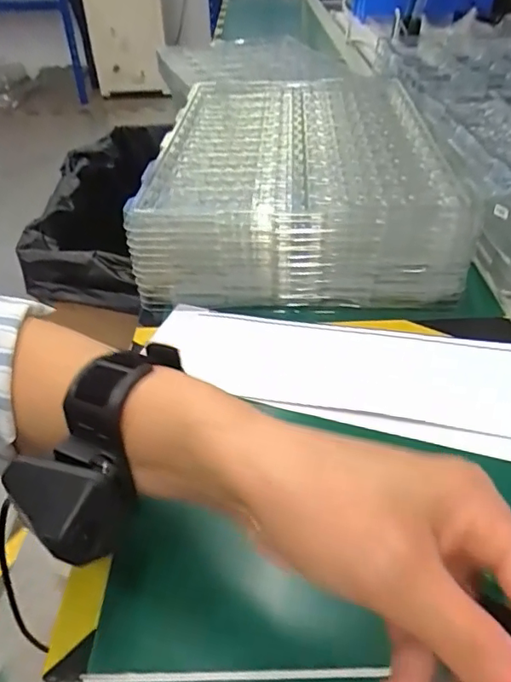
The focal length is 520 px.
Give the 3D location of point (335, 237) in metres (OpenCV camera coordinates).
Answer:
(0.060, -0.077, 0.386)

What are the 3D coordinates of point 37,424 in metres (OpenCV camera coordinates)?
(-0.107, 0.041, 0.255)

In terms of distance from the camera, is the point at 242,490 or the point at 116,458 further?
the point at 116,458

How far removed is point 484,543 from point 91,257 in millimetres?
696

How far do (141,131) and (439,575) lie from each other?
120.5 cm

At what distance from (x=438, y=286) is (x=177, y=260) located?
207mm

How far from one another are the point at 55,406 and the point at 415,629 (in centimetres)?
18.2

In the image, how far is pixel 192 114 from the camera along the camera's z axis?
59.8cm

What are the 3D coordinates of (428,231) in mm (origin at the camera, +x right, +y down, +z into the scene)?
(128, -81, 384)

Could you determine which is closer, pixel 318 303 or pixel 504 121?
pixel 318 303

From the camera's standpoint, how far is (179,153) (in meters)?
0.505

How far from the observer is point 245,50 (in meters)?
1.157

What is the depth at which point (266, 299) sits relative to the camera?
432 millimetres

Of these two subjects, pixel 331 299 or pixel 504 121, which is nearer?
pixel 331 299

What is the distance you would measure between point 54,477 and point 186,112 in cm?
48.9

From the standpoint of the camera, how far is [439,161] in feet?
1.497

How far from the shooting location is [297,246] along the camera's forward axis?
0.398 metres

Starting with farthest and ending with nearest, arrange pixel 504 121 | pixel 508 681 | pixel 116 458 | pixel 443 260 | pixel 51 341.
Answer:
pixel 504 121, pixel 443 260, pixel 51 341, pixel 116 458, pixel 508 681

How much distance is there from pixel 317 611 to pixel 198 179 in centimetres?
35.4

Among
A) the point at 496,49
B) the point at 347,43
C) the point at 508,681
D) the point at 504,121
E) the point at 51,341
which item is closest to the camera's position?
the point at 508,681

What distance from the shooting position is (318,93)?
2.111ft

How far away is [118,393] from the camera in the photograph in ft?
0.736

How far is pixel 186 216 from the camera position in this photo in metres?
0.392
